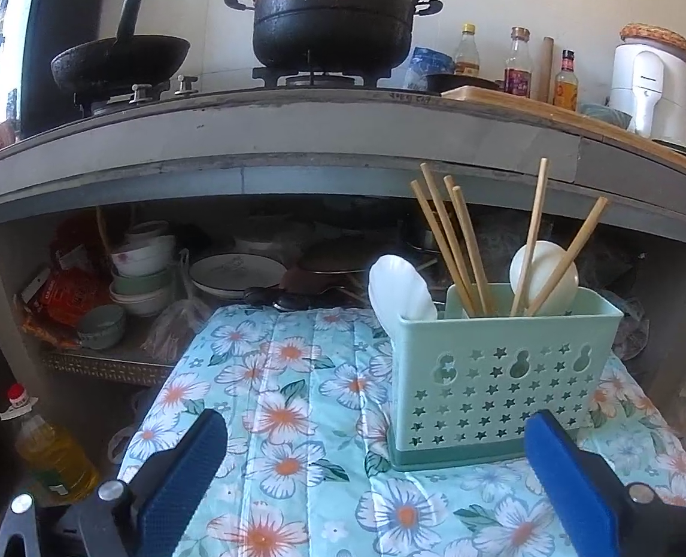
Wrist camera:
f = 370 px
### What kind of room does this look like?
It looks like a kitchen, with cookware on a counter and dishes stored below it.

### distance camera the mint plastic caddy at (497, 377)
Roughly 0.242 m.

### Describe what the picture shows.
A light green utensil holder with chopsticks and white spoons stands on a blue flowered cloth between two gripper fingers, with a counter holding pots and bottles behind it.

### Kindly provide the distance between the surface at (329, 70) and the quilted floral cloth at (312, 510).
0.589 m or so.

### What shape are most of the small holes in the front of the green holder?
Most of them are shaped like stars.

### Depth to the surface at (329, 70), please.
Somewhere near 0.531 m.

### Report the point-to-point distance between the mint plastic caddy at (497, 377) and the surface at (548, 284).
Around 0.077 m, point to point.

